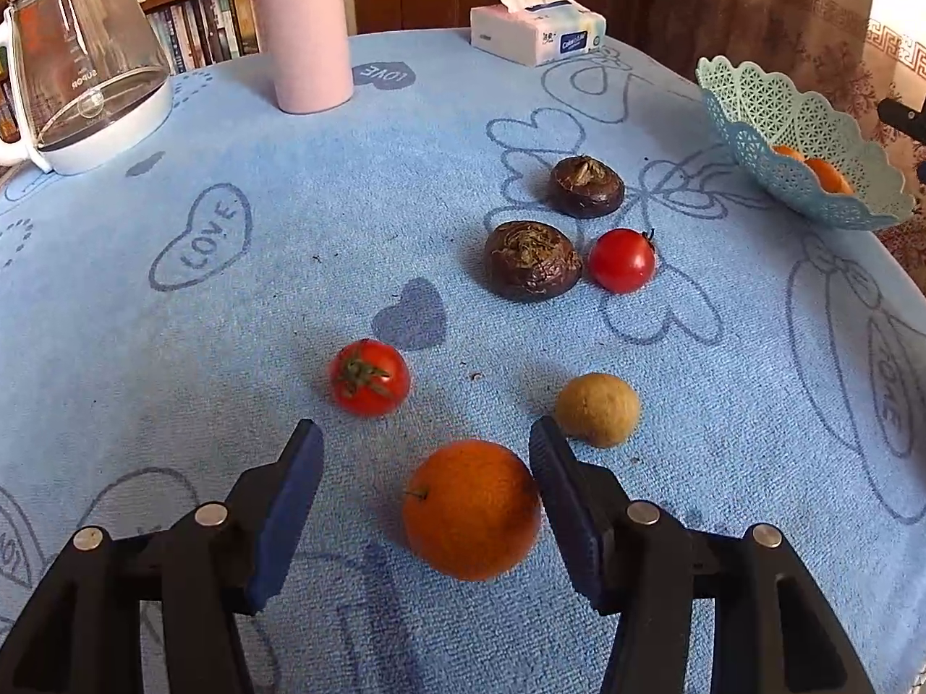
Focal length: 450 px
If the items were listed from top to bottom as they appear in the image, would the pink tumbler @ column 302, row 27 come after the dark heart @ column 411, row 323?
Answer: no
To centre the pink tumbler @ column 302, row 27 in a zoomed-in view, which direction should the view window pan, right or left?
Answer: left
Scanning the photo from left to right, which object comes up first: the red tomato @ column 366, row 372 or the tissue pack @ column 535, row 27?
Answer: the red tomato
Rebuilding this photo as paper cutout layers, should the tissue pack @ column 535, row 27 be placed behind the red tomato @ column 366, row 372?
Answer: yes
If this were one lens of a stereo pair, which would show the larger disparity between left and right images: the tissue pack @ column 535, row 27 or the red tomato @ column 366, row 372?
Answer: the red tomato
